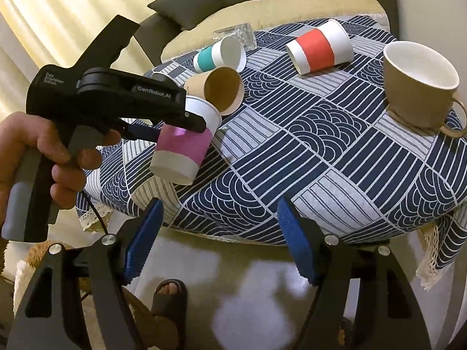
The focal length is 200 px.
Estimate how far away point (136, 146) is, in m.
0.35
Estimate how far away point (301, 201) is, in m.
0.16
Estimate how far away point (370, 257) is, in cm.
6.0
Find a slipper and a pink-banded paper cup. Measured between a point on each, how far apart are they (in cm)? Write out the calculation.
Slipper: at (169, 306), depth ≈ 45.8 cm
Pink-banded paper cup: at (180, 150), depth ≈ 20.9 cm
Gap in the image plane ≈ 49.3 cm
Depth gap = 45.8 − 20.9 = 24.9 cm
Straight-line distance = √(gap in the image plane² + depth gap²) = √(49.3² + 24.9²) = 55.2 cm
